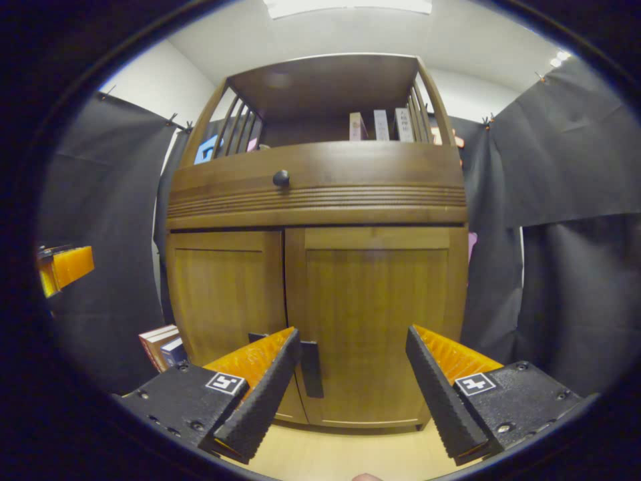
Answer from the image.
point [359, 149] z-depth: 27 cm
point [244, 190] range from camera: 29 cm
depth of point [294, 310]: 28 cm
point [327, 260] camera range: 27 cm
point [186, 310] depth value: 32 cm
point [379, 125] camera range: 48 cm
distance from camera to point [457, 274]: 24 cm
